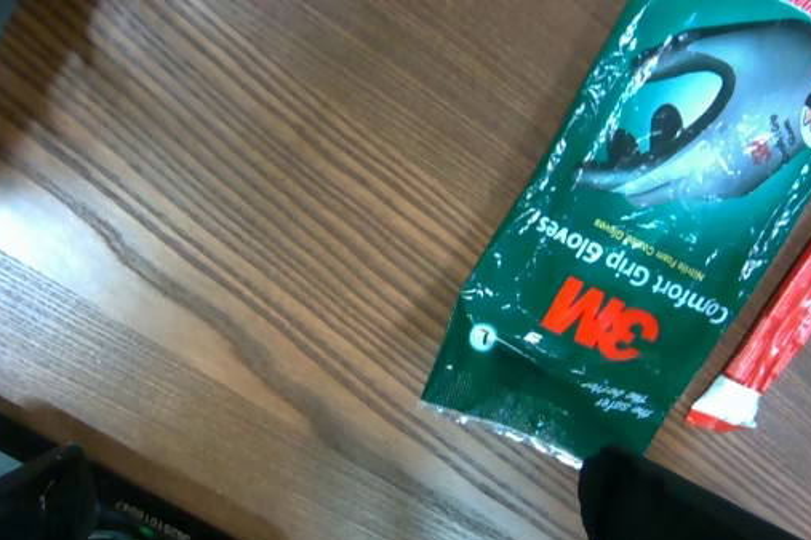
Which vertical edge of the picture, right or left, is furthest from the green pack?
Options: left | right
left
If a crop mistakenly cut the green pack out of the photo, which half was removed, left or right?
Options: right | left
right
